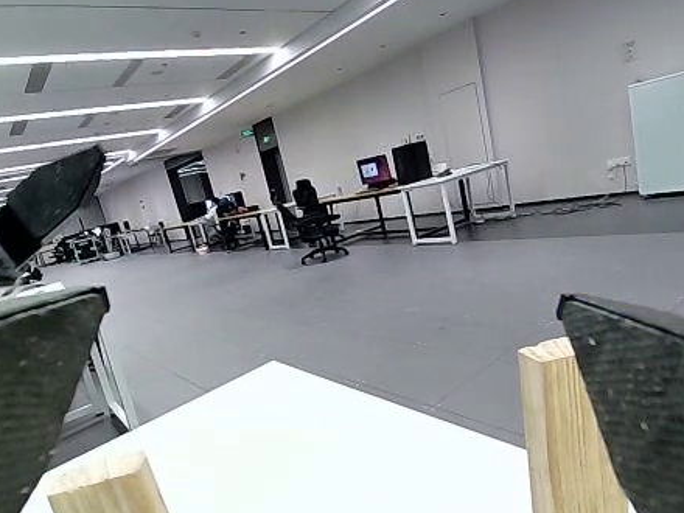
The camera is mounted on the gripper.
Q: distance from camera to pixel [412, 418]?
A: 58.0 centimetres
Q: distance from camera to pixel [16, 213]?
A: 23.6 centimetres
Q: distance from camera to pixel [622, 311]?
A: 8.0 centimetres
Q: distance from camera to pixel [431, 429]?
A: 54.7 centimetres
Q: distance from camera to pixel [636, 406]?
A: 7.5 centimetres
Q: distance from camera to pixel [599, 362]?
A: 8.6 centimetres
